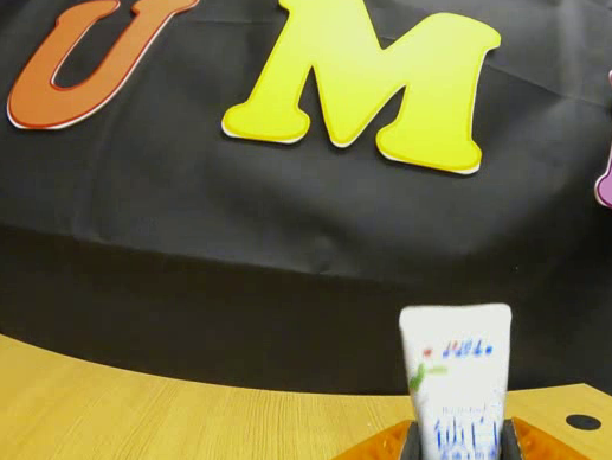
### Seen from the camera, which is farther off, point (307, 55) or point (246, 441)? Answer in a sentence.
I'd go with point (307, 55).

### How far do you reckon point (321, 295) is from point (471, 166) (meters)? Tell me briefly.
Roughly 0.27 m.

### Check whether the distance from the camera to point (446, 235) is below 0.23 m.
no

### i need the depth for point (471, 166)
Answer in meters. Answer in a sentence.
It's roughly 0.47 m from the lens.

